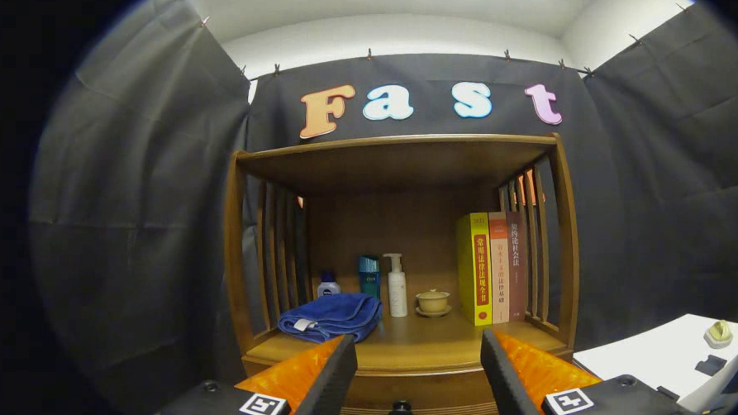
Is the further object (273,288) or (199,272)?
(199,272)

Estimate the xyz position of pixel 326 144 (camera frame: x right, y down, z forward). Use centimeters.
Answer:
(-7.8, -12.7, 46.3)

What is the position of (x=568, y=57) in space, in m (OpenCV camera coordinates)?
(1.362, -1.358, 1.292)

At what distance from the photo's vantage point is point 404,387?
326mm

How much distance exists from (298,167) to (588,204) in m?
1.258

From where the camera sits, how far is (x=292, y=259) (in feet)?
2.215

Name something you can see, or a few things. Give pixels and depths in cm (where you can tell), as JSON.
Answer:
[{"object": "white table", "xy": [660, 356]}, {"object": "folded blue towel", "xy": [330, 315], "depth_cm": 50.2}, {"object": "white pump bottle", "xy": [397, 286], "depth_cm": 67.4}, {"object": "wooden tabletop", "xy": [421, 340], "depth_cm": 46.2}, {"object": "closed curved wooden drawer", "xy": [412, 393], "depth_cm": 32.2}]

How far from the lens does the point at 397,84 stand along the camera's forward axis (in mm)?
1235

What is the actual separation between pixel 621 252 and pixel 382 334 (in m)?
1.268

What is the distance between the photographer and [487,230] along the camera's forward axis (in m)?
0.549

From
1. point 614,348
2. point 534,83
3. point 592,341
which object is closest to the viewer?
point 614,348

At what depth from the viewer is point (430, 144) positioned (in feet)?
1.466

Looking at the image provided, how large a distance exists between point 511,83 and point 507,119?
32.0 centimetres

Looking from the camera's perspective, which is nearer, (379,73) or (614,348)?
(614,348)

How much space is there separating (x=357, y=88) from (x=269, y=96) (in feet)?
1.657

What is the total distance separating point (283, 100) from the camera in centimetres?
131.1

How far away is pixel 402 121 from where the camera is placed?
1.167 meters

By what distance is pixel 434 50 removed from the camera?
4.605ft
